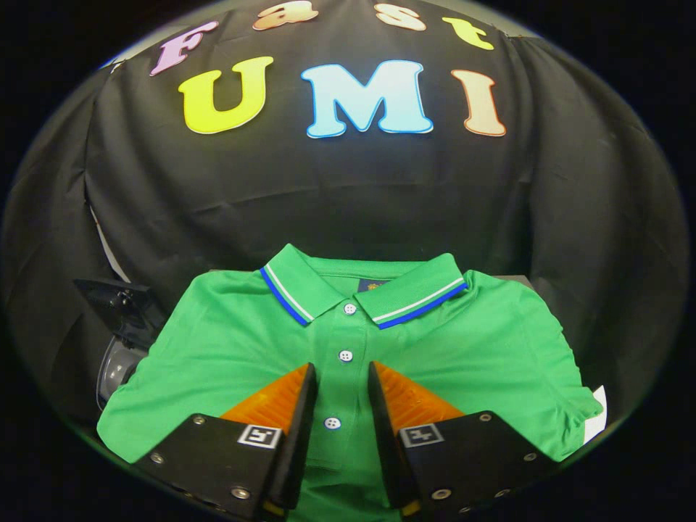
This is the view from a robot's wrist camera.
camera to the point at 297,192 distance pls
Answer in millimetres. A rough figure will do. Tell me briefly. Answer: 667 mm, roughly.
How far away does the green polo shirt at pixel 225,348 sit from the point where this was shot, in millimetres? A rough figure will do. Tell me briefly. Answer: Approximately 130 mm.
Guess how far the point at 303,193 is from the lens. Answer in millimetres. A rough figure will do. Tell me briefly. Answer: Roughly 671 mm.
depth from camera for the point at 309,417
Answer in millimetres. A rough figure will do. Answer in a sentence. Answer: Its depth is about 83 mm.
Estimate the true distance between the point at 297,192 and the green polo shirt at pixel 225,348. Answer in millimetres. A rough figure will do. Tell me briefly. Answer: Straight line: 621 mm.
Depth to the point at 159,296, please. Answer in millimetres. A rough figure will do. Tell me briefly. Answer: Approximately 745 mm.
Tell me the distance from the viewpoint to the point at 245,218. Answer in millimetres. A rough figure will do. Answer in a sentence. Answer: I'd say 690 mm.
